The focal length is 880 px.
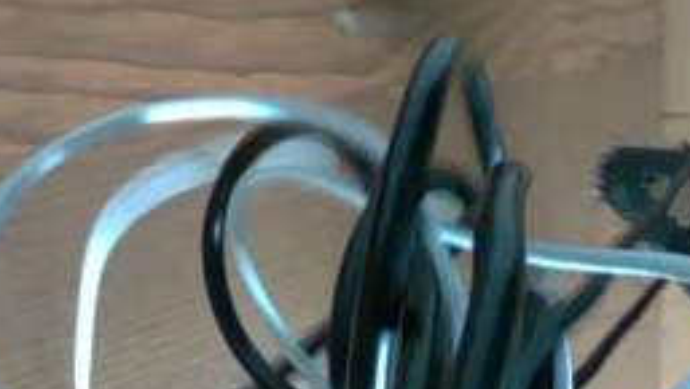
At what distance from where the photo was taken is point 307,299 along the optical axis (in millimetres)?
487

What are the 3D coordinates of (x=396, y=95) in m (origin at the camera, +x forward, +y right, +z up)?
(0.548, 0.031, 0.059)

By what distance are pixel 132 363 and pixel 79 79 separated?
12.7 cm

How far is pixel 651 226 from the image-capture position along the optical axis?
338mm

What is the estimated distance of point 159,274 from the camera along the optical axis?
401mm

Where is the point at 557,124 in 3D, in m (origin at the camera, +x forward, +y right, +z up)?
(0.734, 0.174, 0.055)

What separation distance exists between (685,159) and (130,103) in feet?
0.758

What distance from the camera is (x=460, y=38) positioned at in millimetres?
605

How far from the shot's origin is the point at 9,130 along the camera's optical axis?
1.122ft

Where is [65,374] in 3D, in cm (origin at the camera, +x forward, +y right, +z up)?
(36.1, -11.9, -7.6)

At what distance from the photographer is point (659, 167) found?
0.339 meters

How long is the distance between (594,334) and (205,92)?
532mm

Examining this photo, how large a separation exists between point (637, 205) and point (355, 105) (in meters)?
0.213

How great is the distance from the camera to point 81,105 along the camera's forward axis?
368 millimetres

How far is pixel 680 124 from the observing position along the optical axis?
936mm

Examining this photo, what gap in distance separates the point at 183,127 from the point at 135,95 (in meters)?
0.030

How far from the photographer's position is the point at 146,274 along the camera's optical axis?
1.298 feet
